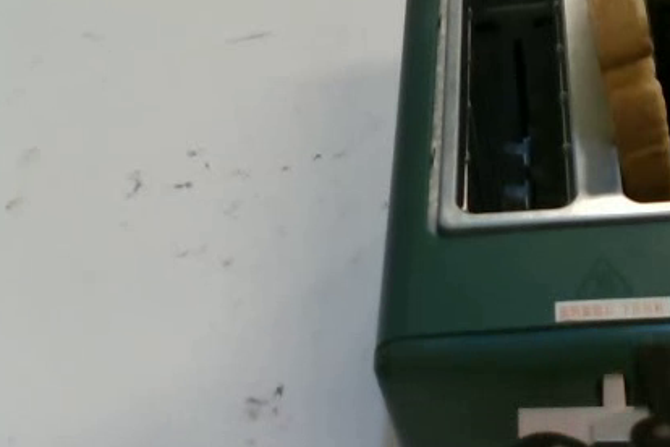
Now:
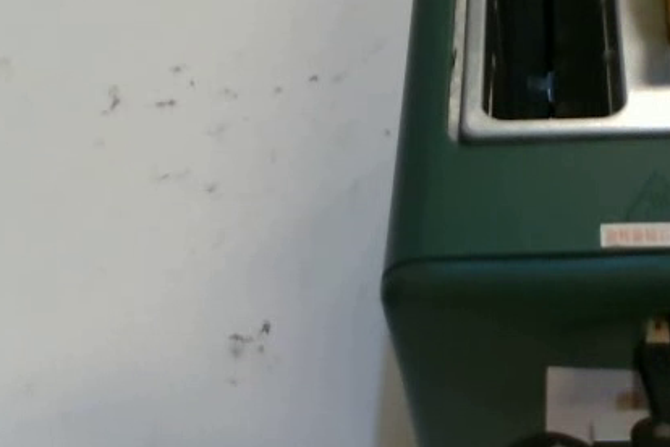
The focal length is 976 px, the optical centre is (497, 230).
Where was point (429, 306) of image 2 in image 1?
[414, 376]
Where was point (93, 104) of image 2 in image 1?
[116, 188]
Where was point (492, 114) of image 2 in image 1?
[466, 206]
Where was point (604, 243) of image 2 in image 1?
[558, 318]
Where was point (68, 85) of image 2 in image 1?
[93, 171]
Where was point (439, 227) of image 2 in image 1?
[420, 308]
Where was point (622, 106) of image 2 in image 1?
[574, 196]
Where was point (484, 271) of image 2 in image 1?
[459, 345]
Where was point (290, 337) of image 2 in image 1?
[301, 398]
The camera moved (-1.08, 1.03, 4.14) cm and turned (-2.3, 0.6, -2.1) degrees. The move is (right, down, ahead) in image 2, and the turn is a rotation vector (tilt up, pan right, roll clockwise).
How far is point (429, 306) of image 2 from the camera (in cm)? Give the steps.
Same point in image 1: (414, 376)
Lens distortion: small
Without the rotation = (414, 376) rotated by (2.3, -0.6, 2.1) degrees = (400, 333)
Shift in x = 400 - 429 = -29 px
Pixels from centre = 400 - 497 = -97 px
Depth = (focal length * move right - pixels from centre * move ahead) / shift = (976 * (-1.08) - (-97) * 4.14) / (-29) = (-1054.08 - (-401.58)) / (-29) = -652.5 / (-29) = 22.5 cm
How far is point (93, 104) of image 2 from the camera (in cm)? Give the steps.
Same point in image 1: (116, 188)
Lens distortion: small
Without the rotation = (116, 188) rotated by (2.3, -0.6, 2.1) degrees = (106, 134)
Shift in y = 134 - 104 = 30 px
Pixels from centre = 134 - 230 = -96 px
Depth = (focal length * move down - pixels from centre * move ahead) / shift = (976 * 1.03 - (-96) * 4.14) / 30 = (1005.28 - (-397.44)) / 30 = 1402.72 / 30 = 46.8 cm
